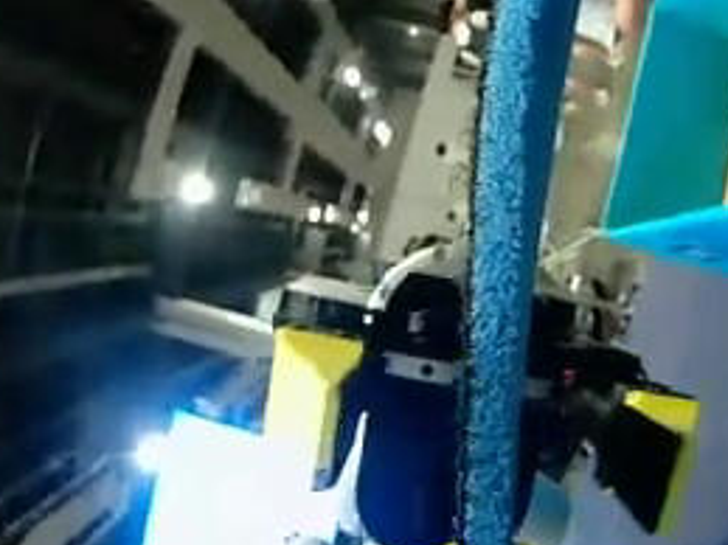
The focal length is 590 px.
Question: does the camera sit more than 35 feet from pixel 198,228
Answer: No

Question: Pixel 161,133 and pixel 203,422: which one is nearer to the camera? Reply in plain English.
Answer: Pixel 203,422 is closer to the camera.

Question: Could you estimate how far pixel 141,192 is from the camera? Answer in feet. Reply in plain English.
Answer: It's 21.2 feet away.

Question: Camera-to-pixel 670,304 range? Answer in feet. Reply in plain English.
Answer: Maybe 2.3 feet.

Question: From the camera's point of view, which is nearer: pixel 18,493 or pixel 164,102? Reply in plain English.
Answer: Pretty sure it's pixel 18,493.

